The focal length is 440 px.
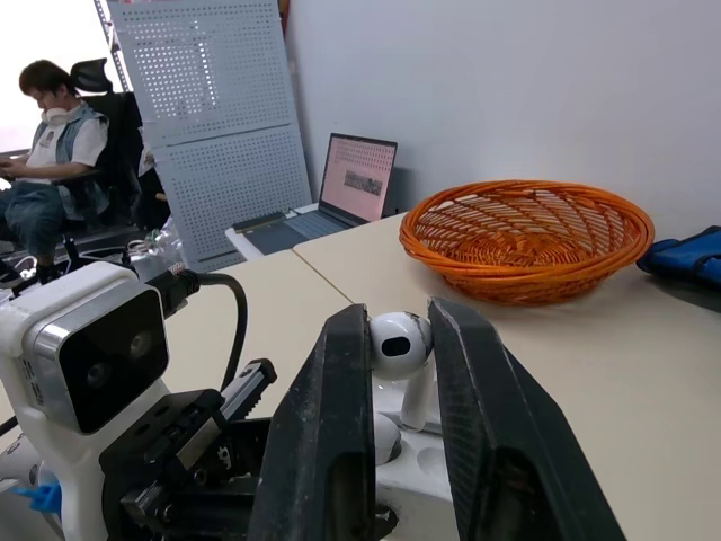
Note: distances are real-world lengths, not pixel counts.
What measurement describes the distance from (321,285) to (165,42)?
0.98 m

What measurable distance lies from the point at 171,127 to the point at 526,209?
3.420ft

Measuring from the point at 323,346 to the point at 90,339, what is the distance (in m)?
0.09

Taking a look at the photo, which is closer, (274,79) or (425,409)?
(425,409)

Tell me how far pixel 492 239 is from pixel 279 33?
3.360ft

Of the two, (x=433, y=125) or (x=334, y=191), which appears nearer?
(x=433, y=125)

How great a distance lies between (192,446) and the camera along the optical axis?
0.481 feet

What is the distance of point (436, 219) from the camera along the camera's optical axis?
0.60 meters

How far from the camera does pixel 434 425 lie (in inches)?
4.67

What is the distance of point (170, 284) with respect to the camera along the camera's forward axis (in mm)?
174

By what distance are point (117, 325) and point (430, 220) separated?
0.49m

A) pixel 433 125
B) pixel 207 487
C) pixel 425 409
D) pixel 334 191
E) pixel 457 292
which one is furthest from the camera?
pixel 334 191

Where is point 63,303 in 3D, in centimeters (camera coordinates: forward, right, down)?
(13.0, -8.9, 0.9)

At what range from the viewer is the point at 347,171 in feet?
3.65

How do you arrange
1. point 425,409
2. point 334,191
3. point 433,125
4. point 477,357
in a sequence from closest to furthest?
point 477,357
point 425,409
point 433,125
point 334,191

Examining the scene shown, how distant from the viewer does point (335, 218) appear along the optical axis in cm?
114.5

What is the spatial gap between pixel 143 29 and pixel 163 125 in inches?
9.35

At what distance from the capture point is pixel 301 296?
1.776ft

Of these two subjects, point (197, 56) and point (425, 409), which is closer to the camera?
point (425, 409)

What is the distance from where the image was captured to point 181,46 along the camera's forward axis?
1170 mm

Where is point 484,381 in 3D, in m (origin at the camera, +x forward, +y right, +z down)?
(0.067, 0.019, 0.017)

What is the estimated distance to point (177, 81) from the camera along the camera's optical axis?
47.14 inches

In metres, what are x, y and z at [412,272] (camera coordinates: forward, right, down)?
(0.562, 0.064, -0.001)
